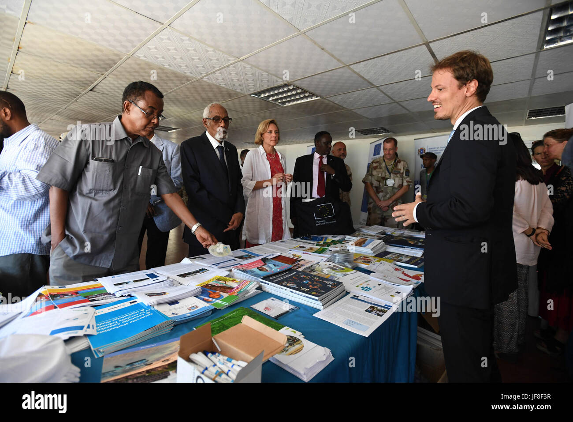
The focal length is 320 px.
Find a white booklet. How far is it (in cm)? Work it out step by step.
Pixel: (357, 314)
Opposite edges: (314, 314), (391, 314)
Apparent size = 391 - 314 = 77 px
True size ≈ 30.5 cm
Distance from the camera = focal length * true size / apparent size = 320 * 30.5 / 77 = 126.8 cm
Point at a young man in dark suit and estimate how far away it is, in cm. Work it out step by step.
Pixel: (468, 216)
Opposite edges: (466, 51), (470, 379)
Apparent size = sqrt((470 - 466)^2 + (379 - 51)^2) = 328 px
True size ≈ 129.9 cm
Distance from the camera = focal length * true size / apparent size = 320 * 129.9 / 328 = 126.7 cm
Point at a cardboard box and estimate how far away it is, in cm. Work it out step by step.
Pixel: (231, 346)
Opposite edges: (177, 359), (286, 339)
Apparent size = sqrt((286 - 177)^2 + (359 - 339)^2) = 111 px
True size ≈ 30.0 cm
Distance from the camera = focal length * true size / apparent size = 320 * 30.0 / 111 = 86.5 cm
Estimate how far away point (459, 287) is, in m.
1.268
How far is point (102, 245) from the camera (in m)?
1.628
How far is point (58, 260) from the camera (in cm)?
156.3
